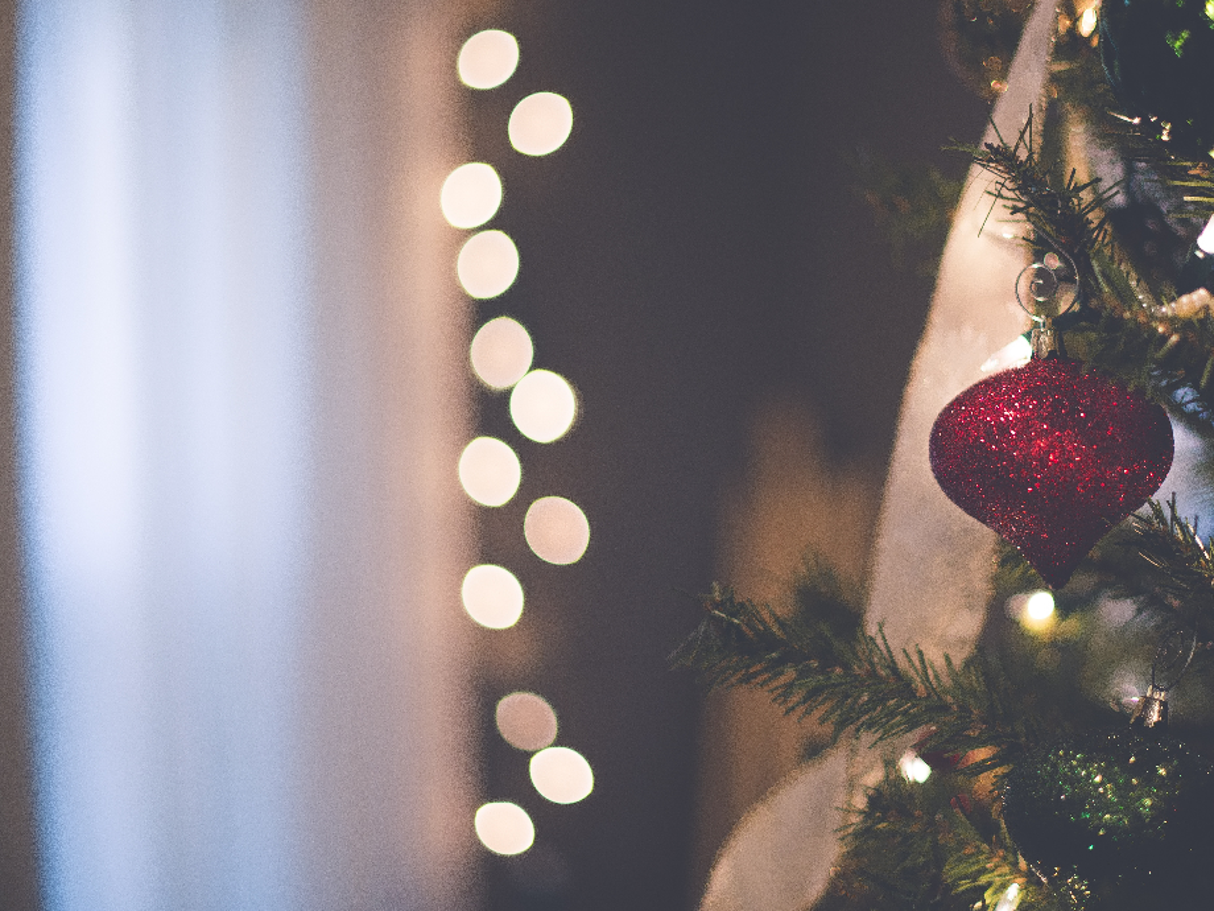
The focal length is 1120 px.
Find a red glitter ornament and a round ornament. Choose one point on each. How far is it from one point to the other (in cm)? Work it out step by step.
Red glitter ornament: at (1051, 458), depth ≈ 32.6 cm
Round ornament: at (1206, 34), depth ≈ 31.4 cm
Offset across the image ≈ 12.7 cm
Depth offset = 32.6 − 31.4 = 1.2 cm
Distance = √(offset across the image² + depth offset²) = √(12.7² + 1.2²) = 12.8 cm
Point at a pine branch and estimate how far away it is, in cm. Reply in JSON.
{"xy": [850, 676], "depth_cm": 36.0}
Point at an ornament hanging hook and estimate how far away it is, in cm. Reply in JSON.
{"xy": [1048, 297], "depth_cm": 35.1}
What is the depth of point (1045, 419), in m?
0.33
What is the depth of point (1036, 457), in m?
0.33
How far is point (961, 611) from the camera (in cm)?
40.4
